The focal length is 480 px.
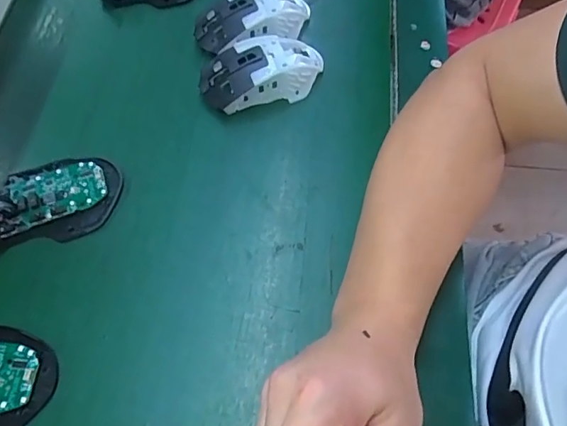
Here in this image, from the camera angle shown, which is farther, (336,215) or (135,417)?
(336,215)

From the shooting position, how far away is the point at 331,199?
40.7 cm

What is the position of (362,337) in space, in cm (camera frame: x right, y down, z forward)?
(4.5, 7.1, 27.3)

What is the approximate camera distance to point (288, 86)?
0.43 meters

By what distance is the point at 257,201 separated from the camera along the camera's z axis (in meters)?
0.40

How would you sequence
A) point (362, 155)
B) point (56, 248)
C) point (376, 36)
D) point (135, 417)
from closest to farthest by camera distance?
point (135, 417), point (56, 248), point (362, 155), point (376, 36)

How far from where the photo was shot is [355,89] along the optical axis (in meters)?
0.46

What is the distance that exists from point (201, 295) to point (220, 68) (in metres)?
0.20

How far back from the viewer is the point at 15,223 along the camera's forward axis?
37.9cm

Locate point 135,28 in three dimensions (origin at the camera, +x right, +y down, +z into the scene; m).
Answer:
(-0.154, -0.192, 0.492)

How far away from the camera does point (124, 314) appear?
35.8 centimetres

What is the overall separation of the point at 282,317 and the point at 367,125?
0.20m

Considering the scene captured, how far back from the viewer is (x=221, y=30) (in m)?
0.45

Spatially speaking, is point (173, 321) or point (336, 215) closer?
point (173, 321)

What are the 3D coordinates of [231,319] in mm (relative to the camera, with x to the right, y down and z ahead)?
(-39, 80, 360)

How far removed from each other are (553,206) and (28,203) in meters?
1.12

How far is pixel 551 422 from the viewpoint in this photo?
1.040 ft

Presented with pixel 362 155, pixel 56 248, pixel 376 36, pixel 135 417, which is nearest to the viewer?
pixel 135 417

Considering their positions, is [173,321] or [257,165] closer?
[173,321]

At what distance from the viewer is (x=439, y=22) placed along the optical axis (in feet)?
1.57

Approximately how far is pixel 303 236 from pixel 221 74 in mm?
166

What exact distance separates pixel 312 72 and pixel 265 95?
48 mm

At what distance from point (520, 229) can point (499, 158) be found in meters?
0.94
